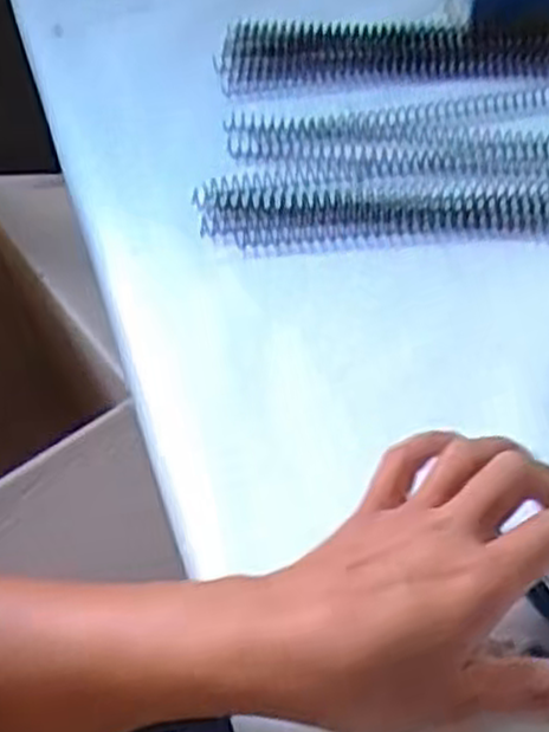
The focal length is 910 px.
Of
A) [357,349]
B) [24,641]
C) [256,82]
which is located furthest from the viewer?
[256,82]

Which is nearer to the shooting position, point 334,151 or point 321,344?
point 321,344

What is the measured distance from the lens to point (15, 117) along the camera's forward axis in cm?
120.7

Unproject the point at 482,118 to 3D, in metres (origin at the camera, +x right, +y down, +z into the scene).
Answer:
(0.129, -0.154, 0.558)

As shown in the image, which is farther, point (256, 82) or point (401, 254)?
point (256, 82)

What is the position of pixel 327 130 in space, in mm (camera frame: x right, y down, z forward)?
(32, -144, 556)

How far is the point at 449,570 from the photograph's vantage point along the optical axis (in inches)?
12.04

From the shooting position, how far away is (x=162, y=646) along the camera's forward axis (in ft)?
1.002

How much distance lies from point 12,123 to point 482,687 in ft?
3.573

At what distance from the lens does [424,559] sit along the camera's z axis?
312 millimetres

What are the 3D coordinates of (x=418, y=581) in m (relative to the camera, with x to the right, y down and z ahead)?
(0.049, 0.073, 0.305)

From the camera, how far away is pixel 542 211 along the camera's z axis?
0.505 metres

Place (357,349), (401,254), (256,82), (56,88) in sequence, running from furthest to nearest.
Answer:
(56,88) → (256,82) → (401,254) → (357,349)

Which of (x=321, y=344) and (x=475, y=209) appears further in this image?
(x=475, y=209)

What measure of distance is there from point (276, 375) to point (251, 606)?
17.3 cm

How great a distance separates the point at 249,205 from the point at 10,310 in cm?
32.3

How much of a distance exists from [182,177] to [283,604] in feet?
1.526

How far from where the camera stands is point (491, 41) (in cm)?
58.7

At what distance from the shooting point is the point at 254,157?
553 mm

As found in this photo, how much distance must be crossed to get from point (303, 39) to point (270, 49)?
0.93 inches

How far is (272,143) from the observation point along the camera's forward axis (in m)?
0.564

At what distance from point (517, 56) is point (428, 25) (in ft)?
0.210

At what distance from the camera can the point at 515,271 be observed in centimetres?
47.5
